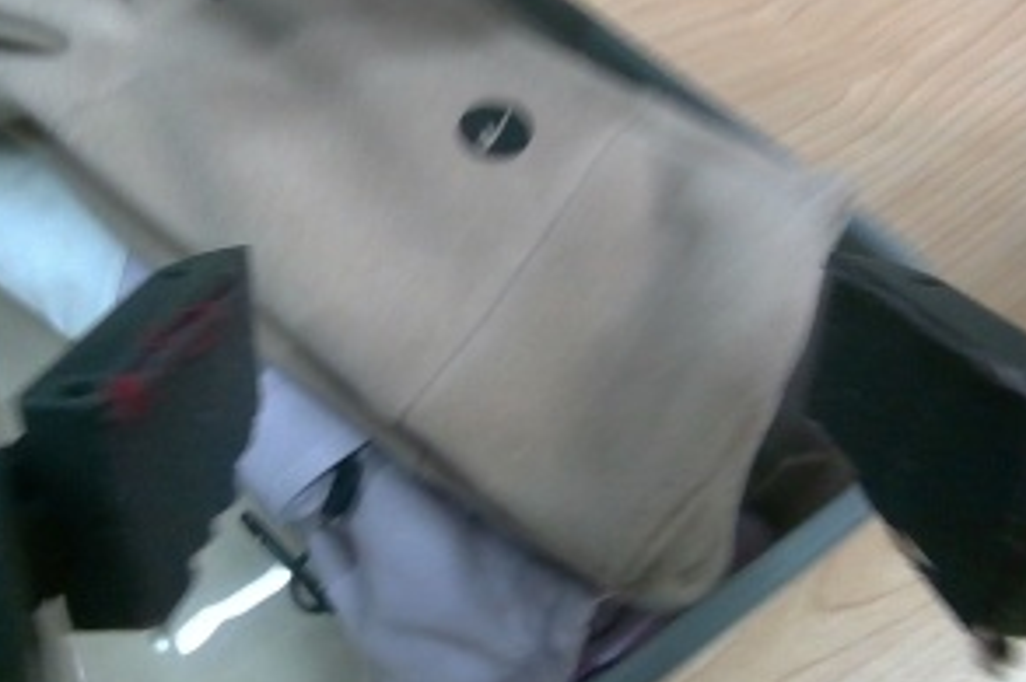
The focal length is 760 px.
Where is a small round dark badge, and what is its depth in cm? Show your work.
Position in the image: (495, 124)
Endpoints: (460, 131), (530, 131)
Apparent size = 530 - 460 = 70 px
Physical size: about 1.4 cm
Distance = focal length * physical size / apparent size = 760 * 1.4 / 70 = 15.2 cm
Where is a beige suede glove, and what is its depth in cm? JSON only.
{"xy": [541, 302], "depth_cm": 13.5}
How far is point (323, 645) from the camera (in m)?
0.182
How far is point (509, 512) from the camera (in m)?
0.126
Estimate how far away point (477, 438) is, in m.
0.127
